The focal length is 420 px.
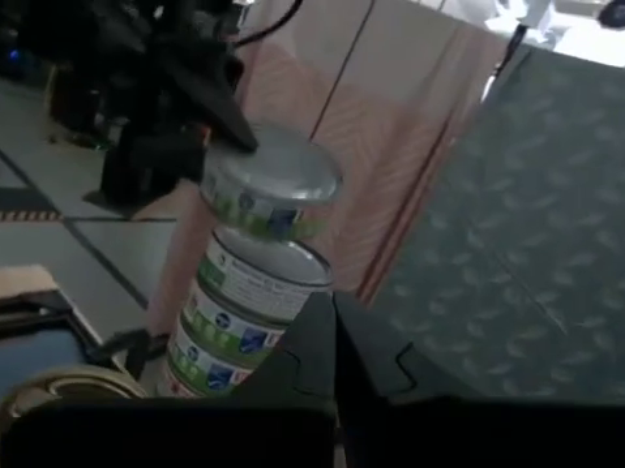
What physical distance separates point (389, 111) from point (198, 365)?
1469mm

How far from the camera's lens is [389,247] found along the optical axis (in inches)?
66.90

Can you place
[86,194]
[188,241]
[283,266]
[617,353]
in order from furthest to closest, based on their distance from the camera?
1. [86,194]
2. [188,241]
3. [617,353]
4. [283,266]

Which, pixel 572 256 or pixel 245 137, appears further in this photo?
pixel 572 256

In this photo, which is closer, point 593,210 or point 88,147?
point 593,210

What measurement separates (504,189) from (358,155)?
20.68 inches

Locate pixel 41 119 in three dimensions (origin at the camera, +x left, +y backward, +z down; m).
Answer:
(2.890, -4.289, -1.222)

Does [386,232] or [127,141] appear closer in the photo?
[127,141]

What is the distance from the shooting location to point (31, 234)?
7.657 feet

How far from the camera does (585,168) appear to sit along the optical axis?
140.7cm

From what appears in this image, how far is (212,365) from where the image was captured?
0.823 feet

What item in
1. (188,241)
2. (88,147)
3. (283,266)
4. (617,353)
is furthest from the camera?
(88,147)

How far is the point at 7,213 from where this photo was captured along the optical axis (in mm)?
2420

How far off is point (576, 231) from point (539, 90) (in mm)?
487

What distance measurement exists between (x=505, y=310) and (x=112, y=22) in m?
1.546

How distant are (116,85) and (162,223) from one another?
311.3 centimetres

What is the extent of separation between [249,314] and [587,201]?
1.483 meters

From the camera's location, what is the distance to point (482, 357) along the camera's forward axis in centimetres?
156.7

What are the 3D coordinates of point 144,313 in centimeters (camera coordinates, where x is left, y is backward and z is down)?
(86.2, -209.9, 40.6)

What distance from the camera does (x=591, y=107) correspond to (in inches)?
55.23

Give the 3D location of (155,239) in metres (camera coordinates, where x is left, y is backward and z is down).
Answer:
(1.113, -2.926, 0.037)

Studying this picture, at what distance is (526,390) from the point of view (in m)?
1.505

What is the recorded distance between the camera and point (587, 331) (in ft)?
4.636
